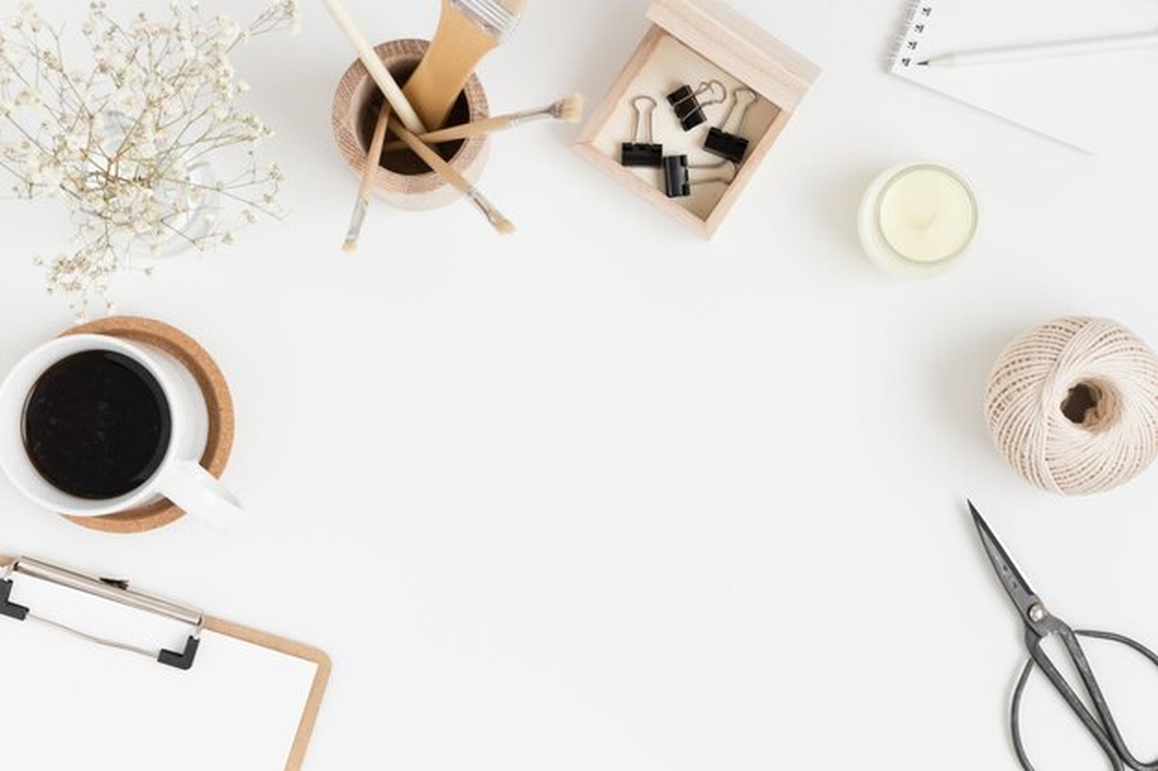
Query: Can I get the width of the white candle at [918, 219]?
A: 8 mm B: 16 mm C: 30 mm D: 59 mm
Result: D
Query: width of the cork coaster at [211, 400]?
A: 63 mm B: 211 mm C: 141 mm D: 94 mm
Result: D
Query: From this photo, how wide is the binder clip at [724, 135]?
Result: 16 mm
